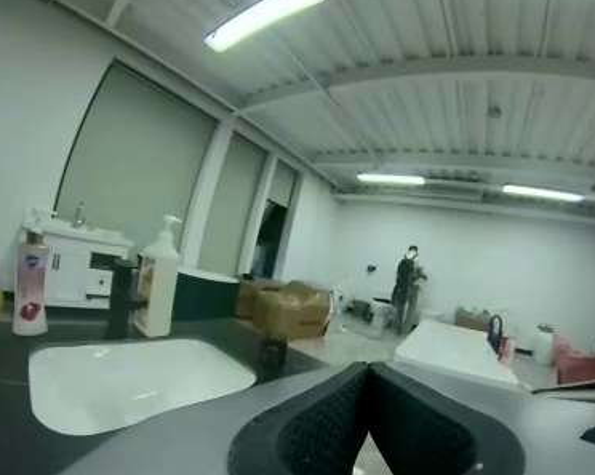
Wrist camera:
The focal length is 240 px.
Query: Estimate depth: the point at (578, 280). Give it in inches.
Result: Close to 93.3 inches.
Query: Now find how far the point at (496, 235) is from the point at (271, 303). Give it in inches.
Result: My estimate is 160.3 inches.
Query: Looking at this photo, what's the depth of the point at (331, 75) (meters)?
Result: It's about 2.294 meters away.
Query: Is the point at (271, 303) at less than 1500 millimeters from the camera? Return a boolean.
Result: False
